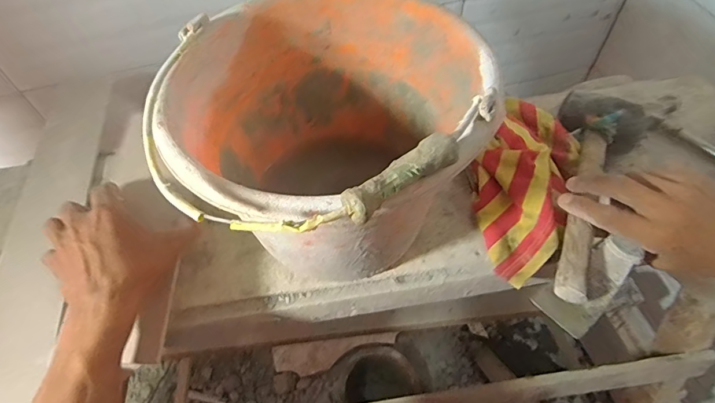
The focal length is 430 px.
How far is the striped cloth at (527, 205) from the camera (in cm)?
46.7
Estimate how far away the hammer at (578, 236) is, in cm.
45.6
